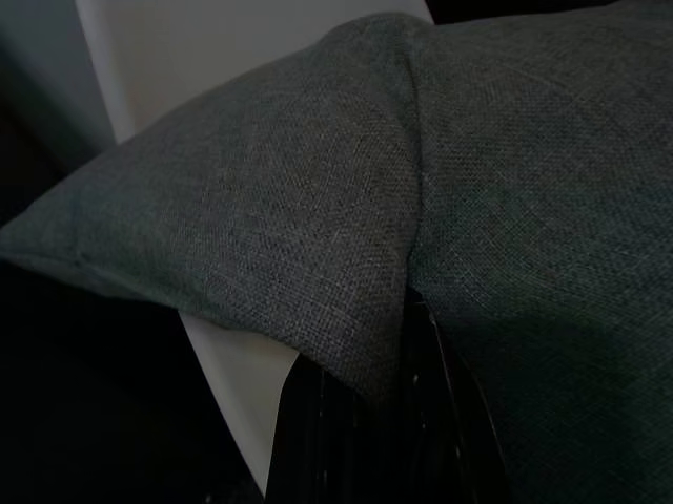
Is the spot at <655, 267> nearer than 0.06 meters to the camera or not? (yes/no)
no

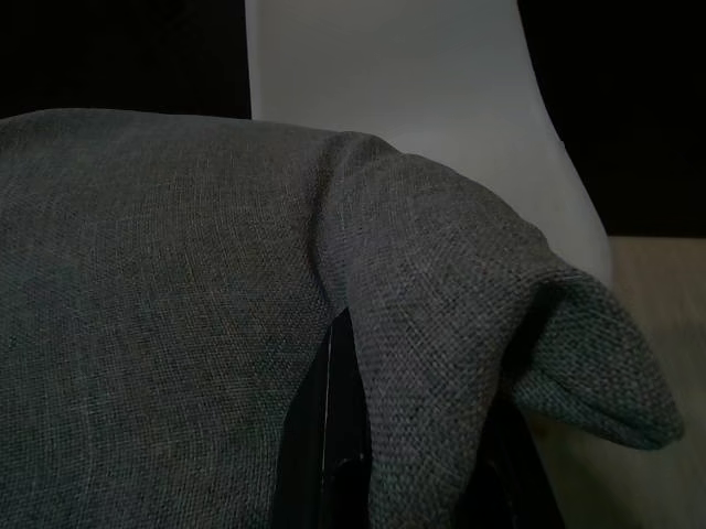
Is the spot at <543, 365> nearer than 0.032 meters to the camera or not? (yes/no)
no

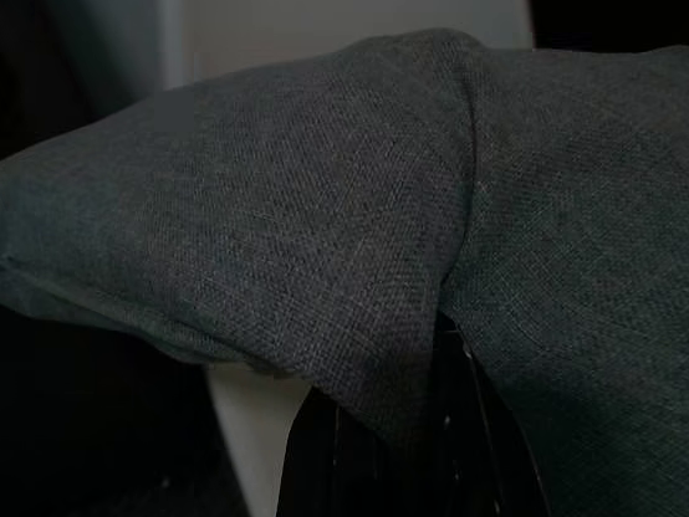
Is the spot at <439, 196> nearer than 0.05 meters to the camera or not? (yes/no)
no

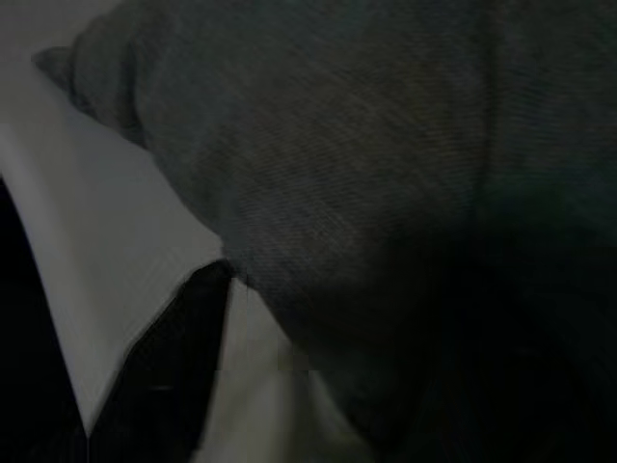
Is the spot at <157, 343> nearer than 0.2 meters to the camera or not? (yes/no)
yes

